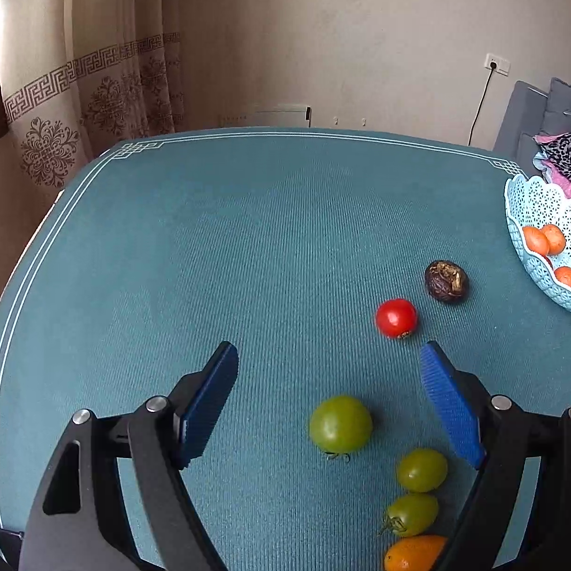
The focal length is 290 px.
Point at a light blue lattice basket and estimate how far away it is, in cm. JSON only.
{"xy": [535, 204], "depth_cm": 30.6}
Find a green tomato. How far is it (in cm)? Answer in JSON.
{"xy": [421, 471], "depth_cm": 12.4}
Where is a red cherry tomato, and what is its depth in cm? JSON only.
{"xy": [395, 315], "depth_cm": 19.2}
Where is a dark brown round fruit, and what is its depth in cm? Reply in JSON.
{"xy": [447, 282], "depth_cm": 21.7}
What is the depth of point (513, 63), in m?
1.014
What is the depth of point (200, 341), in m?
0.183
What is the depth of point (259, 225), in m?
0.261
